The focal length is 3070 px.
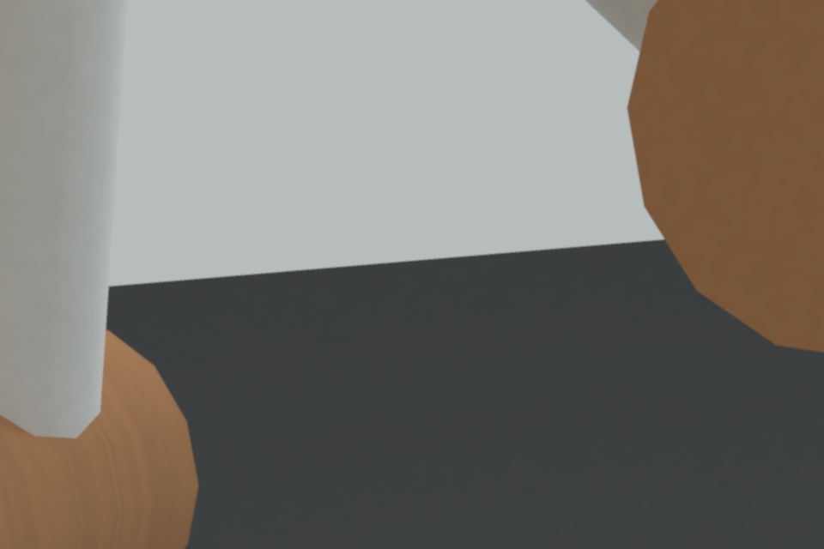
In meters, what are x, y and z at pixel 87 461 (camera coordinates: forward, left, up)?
(0.833, 0.088, -0.051)

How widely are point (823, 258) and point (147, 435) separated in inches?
13.37

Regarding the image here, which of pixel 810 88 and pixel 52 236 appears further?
pixel 52 236

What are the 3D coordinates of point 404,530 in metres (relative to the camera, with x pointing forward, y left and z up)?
(4.107, 0.010, -0.343)

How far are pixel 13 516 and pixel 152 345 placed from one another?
4333 mm

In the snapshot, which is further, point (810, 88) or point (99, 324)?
point (99, 324)

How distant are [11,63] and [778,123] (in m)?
0.295

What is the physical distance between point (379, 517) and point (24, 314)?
3.367 meters

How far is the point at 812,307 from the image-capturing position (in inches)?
21.84

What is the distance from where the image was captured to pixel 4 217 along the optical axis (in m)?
0.803

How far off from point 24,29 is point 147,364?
12.2 cm

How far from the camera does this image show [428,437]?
4575mm

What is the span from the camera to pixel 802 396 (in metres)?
4.860

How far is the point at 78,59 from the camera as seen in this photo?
801mm

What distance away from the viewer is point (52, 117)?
800 mm

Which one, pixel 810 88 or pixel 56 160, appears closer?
pixel 810 88

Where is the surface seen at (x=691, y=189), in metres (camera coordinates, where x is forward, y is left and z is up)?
(0.565, -0.051, 0.016)

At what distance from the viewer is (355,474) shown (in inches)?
172.07

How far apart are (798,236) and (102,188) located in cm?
30.8

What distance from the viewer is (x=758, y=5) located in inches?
21.68

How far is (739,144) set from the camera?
0.558m
